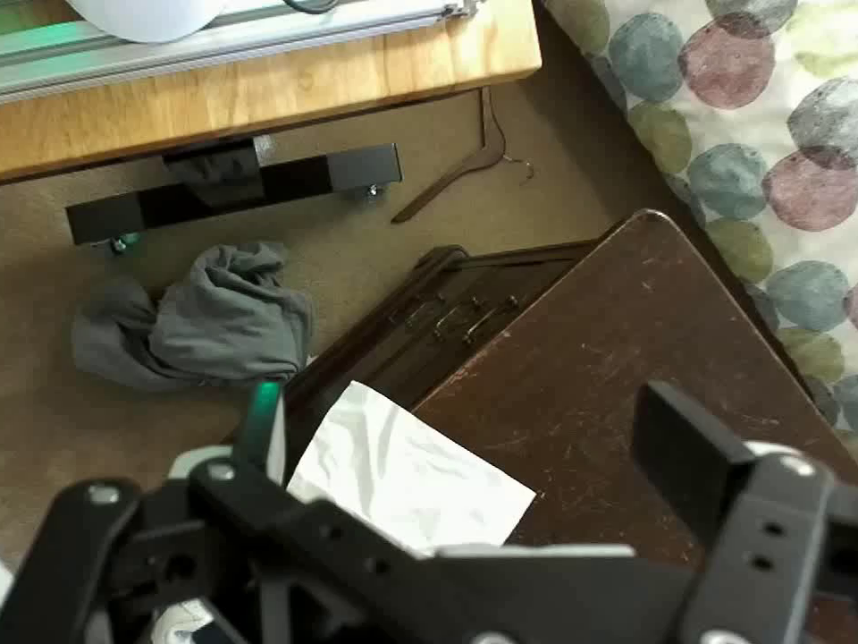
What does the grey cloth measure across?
22 centimeters
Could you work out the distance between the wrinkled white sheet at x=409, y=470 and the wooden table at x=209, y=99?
38 centimeters
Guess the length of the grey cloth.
46 centimeters
